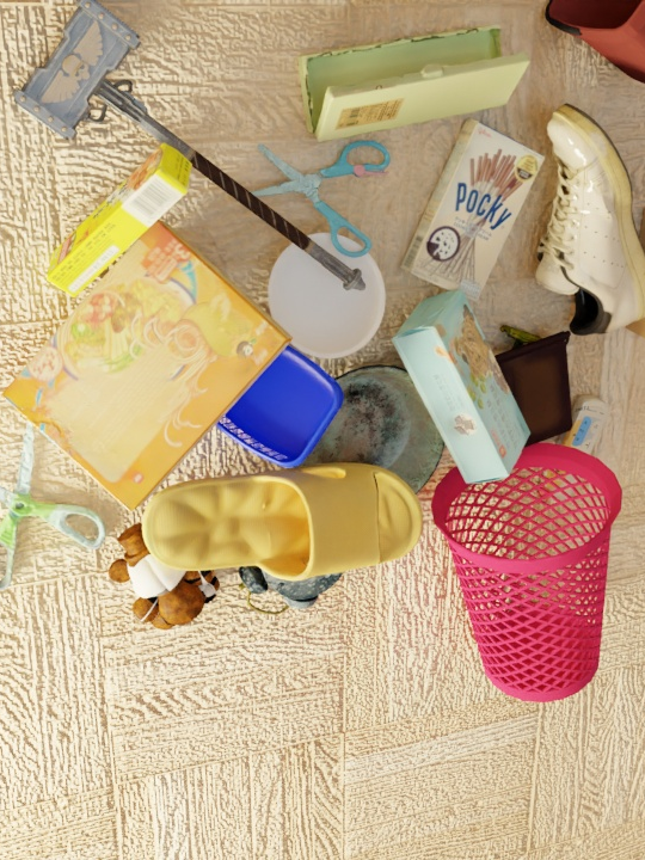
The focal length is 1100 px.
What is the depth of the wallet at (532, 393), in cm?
110.4
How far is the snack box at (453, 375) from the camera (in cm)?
104.1
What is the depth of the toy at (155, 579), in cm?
102.9
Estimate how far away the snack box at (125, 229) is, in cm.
87.0
